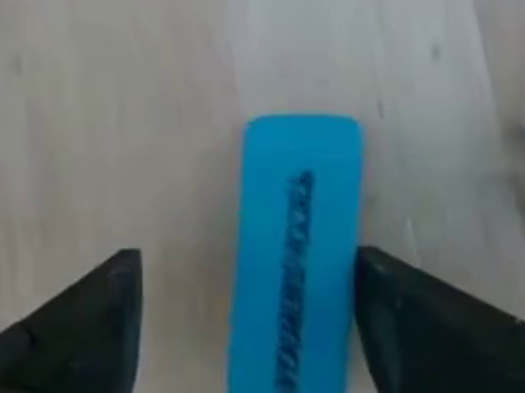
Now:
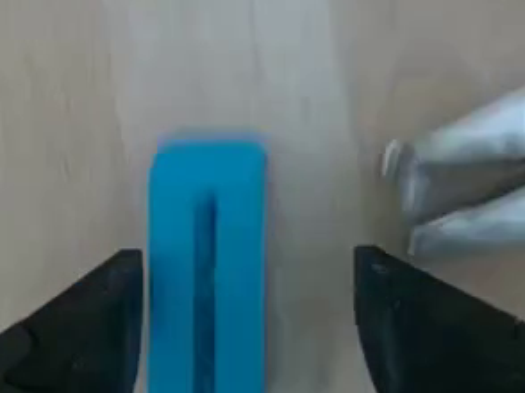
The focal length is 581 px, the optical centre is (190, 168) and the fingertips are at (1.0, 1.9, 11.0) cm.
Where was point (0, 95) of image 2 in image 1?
[106, 59]
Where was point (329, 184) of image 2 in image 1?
[463, 143]
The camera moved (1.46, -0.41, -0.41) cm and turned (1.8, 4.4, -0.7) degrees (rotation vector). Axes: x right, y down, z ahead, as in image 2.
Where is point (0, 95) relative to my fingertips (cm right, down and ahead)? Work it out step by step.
Match in image 1: (106, 59)
Lens distortion: small
Without the rotation = (106, 59) rotated by (-1.8, -4.4, 0.7) degrees = (62, 75)
Parallax in x = 62 - 0 = 62 px
Pixels from centre = 62 - 190 = -128 px
Depth = (focal length * move right - pixels from centre * move ahead) / parallax = (581 * 1.46 - (-128) * (-0.41)) / 62 = (848.26 - 52.48) / 62 = 795.78 / 62 = 12.8 cm
Right of the camera = (x - centre x) * depth / focal length = (0 - 190) * 12.8 / 581 = -4.2 cm
Down from the camera = (y - centre y) * depth / focal length = (95 - 168) * 12.8 / 581 = -1.6 cm
Offset = (right, down, depth) - fingertips = (-4.2, -1.6, 12.8) - (1.0, 1.9, 11.0) = (-5.2, -3.5, 1.8) cm
Between the fingers? no
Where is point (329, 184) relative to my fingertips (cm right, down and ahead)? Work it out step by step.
Match in image 1: (463, 143)
Lens distortion: small
Without the rotation = (463, 143) rotated by (-1.8, -4.4, 0.7) degrees = (410, 165)
Parallax in x = 410 - 329 = 81 px
Pixels from centre = 410 - 190 = 220 px
Depth = (focal length * move right - pixels from centre * move ahead) / parallax = (581 * 1.46 - 220 * (-0.41)) / 81 = (848.26 - (-90.2)) / 81 = 938.46 / 81 = 11.6 cm
Right of the camera = (x - centre x) * depth / focal length = (329 - 190) * 11.6 / 581 = 2.8 cm
Down from the camera = (y - centre y) * depth / focal length = (184 - 168) * 11.6 / 581 = 0.3 cm
Offset = (right, down, depth) - fingertips = (2.8, 0.3, 11.6) - (1.0, 1.9, 11.0) = (1.8, -1.6, 0.6) cm
Between the fingers? maybe
